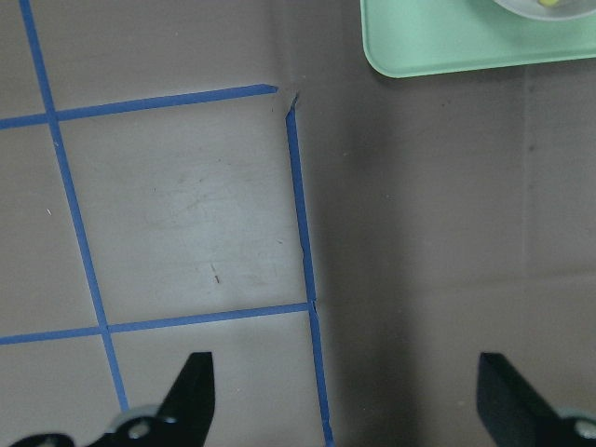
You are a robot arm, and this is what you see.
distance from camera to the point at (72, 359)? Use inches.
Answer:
20.1
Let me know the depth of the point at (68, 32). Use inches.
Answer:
16.6
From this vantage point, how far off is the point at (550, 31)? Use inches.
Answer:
16.8
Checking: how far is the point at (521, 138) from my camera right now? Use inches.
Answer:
17.9
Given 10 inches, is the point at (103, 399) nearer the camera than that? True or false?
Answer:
false
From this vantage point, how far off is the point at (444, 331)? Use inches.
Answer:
20.0
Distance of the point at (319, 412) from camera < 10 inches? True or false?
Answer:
false
